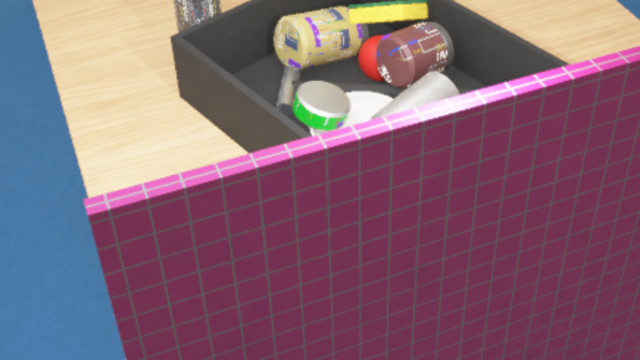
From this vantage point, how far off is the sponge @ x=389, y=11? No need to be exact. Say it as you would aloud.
one hundred forty-six centimetres
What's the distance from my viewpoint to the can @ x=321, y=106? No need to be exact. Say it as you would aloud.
one hundred thirty-seven centimetres
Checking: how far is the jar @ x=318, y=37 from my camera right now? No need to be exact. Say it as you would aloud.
one hundred forty-eight centimetres
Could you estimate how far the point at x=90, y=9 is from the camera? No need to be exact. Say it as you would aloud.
one hundred seventy-three centimetres
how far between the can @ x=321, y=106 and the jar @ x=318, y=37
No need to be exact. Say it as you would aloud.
sixteen centimetres
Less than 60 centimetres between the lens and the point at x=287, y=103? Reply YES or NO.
NO
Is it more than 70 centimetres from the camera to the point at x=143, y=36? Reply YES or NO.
YES
